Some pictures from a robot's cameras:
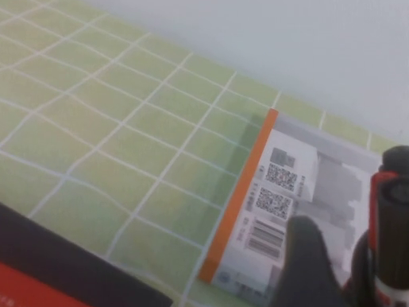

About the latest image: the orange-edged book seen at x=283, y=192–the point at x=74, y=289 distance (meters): 0.165
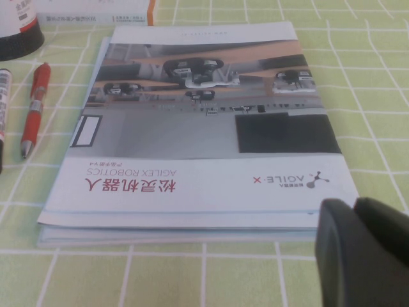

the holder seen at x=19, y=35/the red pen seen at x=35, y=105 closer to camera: red pen
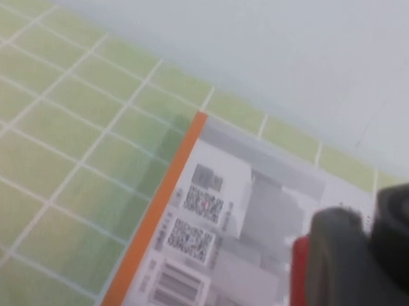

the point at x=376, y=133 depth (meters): 0.459
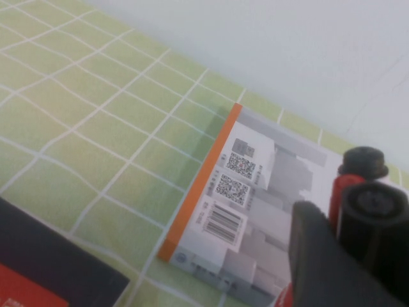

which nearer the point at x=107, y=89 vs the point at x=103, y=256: point at x=103, y=256
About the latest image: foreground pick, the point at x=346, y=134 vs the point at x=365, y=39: point at x=365, y=39
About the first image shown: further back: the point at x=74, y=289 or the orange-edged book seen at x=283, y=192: orange-edged book seen at x=283, y=192
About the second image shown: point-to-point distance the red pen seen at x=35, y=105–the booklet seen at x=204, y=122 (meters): 0.156
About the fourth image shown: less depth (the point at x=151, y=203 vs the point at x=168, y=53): point at x=151, y=203
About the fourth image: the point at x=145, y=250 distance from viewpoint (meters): 0.242
